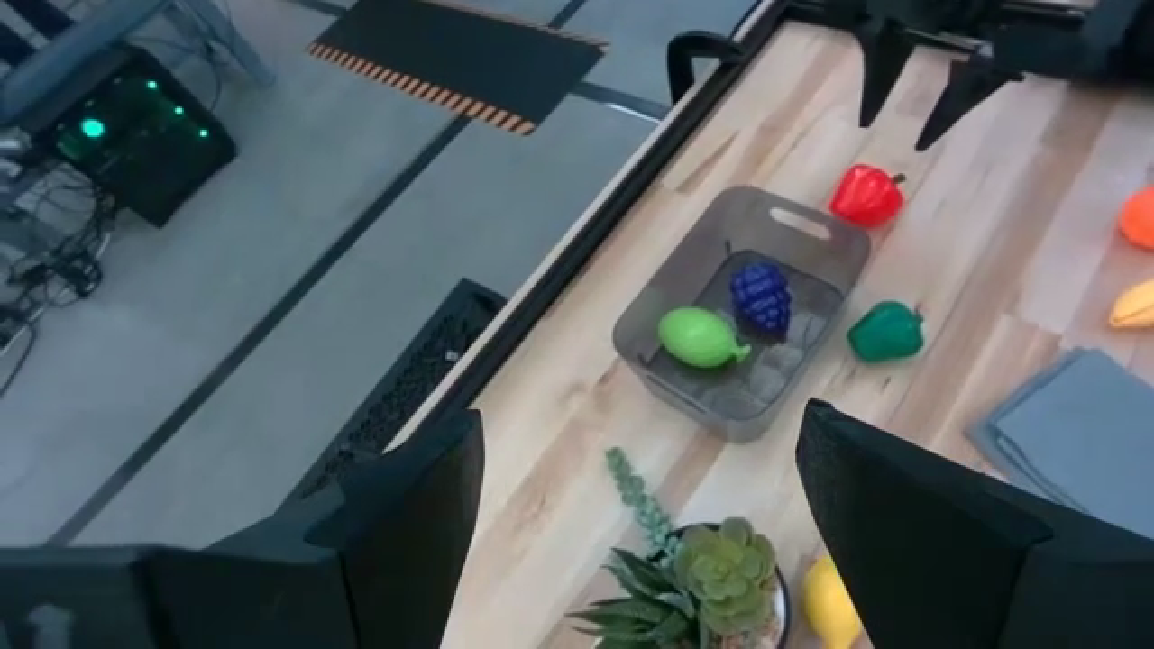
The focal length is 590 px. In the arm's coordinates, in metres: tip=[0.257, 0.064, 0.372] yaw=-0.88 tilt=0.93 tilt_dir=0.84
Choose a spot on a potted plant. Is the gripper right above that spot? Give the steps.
Potted plant: pixel (704, 601)
Going straight down, the gripper lands at: (702, 620)
Error right in the image: about 0.002 m
Error up in the image: about 0.012 m
Image right, in the arm's axes = (cos(yaw), sin(yaw)) = (cos(-0.88), sin(-0.88)) = (0.637, -0.771)
Image up, in the arm's axes = (-sin(yaw), cos(yaw)) = (0.771, 0.637)
Move = error right * image right + error up * image up = 0.002 * (0.637, -0.771) + 0.012 * (0.771, 0.637) = (0.011, 0.006) m
Goal = tip + move = (0.257, 0.064) + (0.011, 0.006) = (0.268, 0.070) m
Distance to move = sqrt(0.011^2 + 0.006^2) = 0.013 m
Lined up (within 0.02 m)? 0.013 < 0.02, so yes
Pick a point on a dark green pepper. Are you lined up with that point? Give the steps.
Dark green pepper: pixel (888, 339)
Going straight down, the gripper lands at: (702, 620)
Error right in the image: about 0.167 m
Error up in the image: about 0.199 m
Image right, in the arm's axes = (cos(yaw), sin(yaw)) = (cos(-0.88), sin(-0.88)) = (0.637, -0.771)
Image up, in the arm's axes = (-sin(yaw), cos(yaw)) = (0.771, 0.637)
Move = error right * image right + error up * image up = 0.167 * (0.637, -0.771) + 0.199 * (0.771, 0.637) = (0.260, -0.002) m
Goal = tip + move = (0.257, 0.064) + (0.260, -0.002) = (0.517, 0.062) m
Distance to move = sqrt(0.260^2 + (-0.002)^2) = 0.260 m
Lined up (within 0.02 m)? 0.260 >= 0.02, so no
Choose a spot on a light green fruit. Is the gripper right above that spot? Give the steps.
Light green fruit: pixel (695, 334)
Going straight down, the gripper lands at: (702, 620)
Error right in the image: about 0.017 m
Error up in the image: about 0.221 m
Image right, in the arm's axes = (cos(yaw), sin(yaw)) = (cos(-0.88), sin(-0.88)) = (0.637, -0.771)
Image up, in the arm's axes = (-sin(yaw), cos(yaw)) = (0.771, 0.637)
Move = error right * image right + error up * image up = 0.017 * (0.637, -0.771) + 0.221 * (0.771, 0.637) = (0.181, 0.128) m
Goal = tip + move = (0.257, 0.064) + (0.181, 0.128) = (0.438, 0.192) m
Distance to move = sqrt(0.181^2 + 0.128^2) = 0.222 m
Lined up (within 0.02 m)? 0.222 >= 0.02, so no
